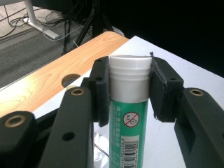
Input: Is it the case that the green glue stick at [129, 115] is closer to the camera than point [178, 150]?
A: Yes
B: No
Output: A
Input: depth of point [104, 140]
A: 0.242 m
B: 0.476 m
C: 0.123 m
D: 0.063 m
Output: A
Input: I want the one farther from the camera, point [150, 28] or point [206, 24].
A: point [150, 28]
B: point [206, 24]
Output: A
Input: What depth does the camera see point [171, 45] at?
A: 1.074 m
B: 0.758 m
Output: A
